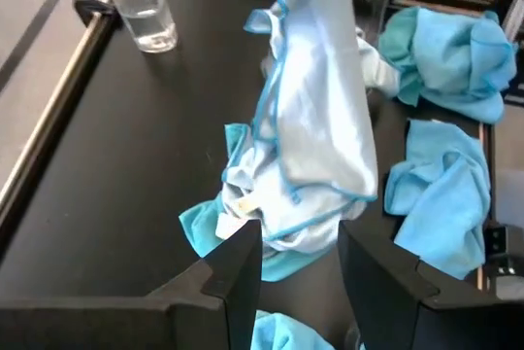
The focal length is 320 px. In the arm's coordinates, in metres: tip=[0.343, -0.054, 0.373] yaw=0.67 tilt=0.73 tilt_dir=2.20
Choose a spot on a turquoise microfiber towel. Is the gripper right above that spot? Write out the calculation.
Turquoise microfiber towel: pixel (279, 333)
Going straight down, the gripper lands at: (271, 286)
Offset right in the image ≈ 0.010 m
Offset up in the image ≈ -0.059 m
Image right, in the arm's axes = (cos(yaw), sin(yaw)) = (cos(0.67), sin(0.67)) = (0.784, 0.621)
Image up, in the arm's axes = (-sin(yaw), cos(yaw)) = (-0.621, 0.784)
Move = offset right × image right + offset up × image up = 0.010 × (0.784, 0.621) + (-0.059) × (-0.621, 0.784) = (0.044, -0.040) m
New position = tip + move = (0.343, -0.054) + (0.044, -0.040) = (0.387, -0.094) m
Distance to move = √(0.044² + (-0.040)²) = 0.059 m
Lined up (within 0.02 m)? 0.059 ≥ 0.02, so no
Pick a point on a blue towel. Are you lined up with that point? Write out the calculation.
Blue towel: pixel (437, 193)
Going straight down, the gripper lands at: (271, 286)
Offset right in the image ≈ 0.242 m
Offset up in the image ≈ 0.125 m
Image right, in the arm's axes = (cos(yaw), sin(yaw)) = (cos(0.67), sin(0.67)) = (0.784, 0.621)
Image up, in the arm's axes = (-sin(yaw), cos(yaw)) = (-0.621, 0.784)
Move = offset right × image right + offset up × image up = 0.242 × (0.784, 0.621) + 0.125 × (-0.621, 0.784) = (0.112, 0.248) m
New position = tip + move = (0.343, -0.054) + (0.112, 0.248) = (0.455, 0.194) m
Distance to move = √(0.112² + 0.248²) = 0.272 m
Lined up (within 0.02 m)? 0.272 ≥ 0.02, so no
